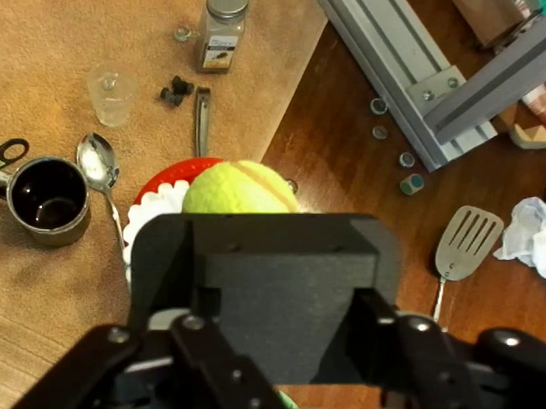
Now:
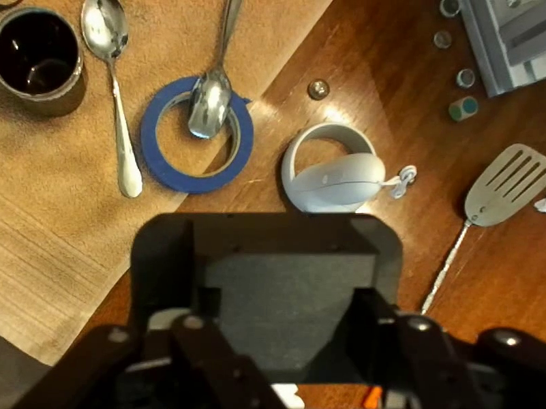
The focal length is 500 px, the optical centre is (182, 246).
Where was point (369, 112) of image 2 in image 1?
[335, 198]
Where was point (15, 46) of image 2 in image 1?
[26, 190]
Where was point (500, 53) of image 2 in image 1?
[429, 136]
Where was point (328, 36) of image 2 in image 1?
[286, 143]
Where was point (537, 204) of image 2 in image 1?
[495, 253]
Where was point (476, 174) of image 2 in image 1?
[438, 237]
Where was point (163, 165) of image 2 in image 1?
hidden
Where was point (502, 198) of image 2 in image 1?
[465, 253]
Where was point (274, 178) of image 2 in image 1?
hidden
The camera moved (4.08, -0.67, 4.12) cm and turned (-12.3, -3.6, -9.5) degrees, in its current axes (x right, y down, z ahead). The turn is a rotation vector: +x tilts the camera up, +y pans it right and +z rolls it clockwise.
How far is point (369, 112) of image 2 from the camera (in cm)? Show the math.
In image 1: (335, 198)
Lens distortion: small
With the camera's turn undone = (335, 198) rotated by (12.3, 3.6, 9.5) degrees = (392, 115)
Shift in x = 392 - 369 = 23 px
Pixels from centre = 392 - 182 = 210 px
Depth = (focal length * move right - pixels from centre * move ahead) / shift = (500 * 4.08 - 210 * 4.12) / 23 = (2040 - 865.2) / 23 = 1174.8 / 23 = 51.1 cm
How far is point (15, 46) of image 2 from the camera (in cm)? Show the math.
In image 1: (26, 190)
Lens distortion: small
With the camera's turn undone = (26, 190) rotated by (12.3, 3.6, 9.5) degrees = (73, 55)
Shift in x = 73 - 15 = 58 px
Pixels from centre = 73 - 182 = -109 px
Depth = (focal length * move right - pixels from centre * move ahead) / shift = (500 * 4.08 - (-109) * 4.12) / 58 = (2040 - (-449.08)) / 58 = 2489.08 / 58 = 42.9 cm
